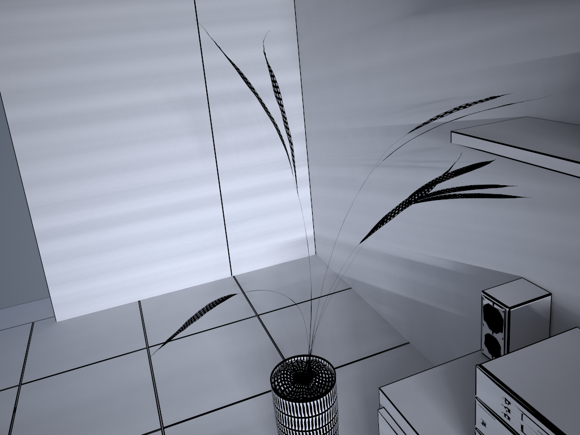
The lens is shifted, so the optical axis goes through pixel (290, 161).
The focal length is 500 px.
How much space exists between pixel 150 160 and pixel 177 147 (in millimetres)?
172

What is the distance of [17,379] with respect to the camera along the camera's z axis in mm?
2451

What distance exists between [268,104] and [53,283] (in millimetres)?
1637

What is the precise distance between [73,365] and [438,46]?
7.51 ft

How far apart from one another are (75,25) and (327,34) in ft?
4.38

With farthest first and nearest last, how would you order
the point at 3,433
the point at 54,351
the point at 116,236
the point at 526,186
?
the point at 116,236 > the point at 54,351 > the point at 3,433 > the point at 526,186

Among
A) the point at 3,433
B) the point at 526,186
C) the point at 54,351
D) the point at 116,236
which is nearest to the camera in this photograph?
the point at 526,186

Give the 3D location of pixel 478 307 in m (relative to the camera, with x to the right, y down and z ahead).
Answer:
(0.72, 0.55, 1.90)

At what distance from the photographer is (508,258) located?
1.70m

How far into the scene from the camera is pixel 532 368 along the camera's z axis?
1.17 metres

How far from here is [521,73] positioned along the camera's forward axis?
1504 mm

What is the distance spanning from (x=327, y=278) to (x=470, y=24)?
192 cm

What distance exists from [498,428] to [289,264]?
2265mm

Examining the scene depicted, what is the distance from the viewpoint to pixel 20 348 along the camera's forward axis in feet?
8.87

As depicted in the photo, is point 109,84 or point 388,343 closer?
point 388,343

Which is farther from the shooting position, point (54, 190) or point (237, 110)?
point (237, 110)

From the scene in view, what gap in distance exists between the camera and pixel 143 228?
2.99 metres

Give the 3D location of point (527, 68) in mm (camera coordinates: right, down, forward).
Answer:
(703, -276, 1481)

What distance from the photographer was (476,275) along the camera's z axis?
1.87 meters

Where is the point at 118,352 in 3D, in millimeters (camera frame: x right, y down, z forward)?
(-891, 988, 2588)

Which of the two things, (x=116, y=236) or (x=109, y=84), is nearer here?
(x=109, y=84)

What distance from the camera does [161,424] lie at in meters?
2.08

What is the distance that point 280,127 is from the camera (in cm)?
317
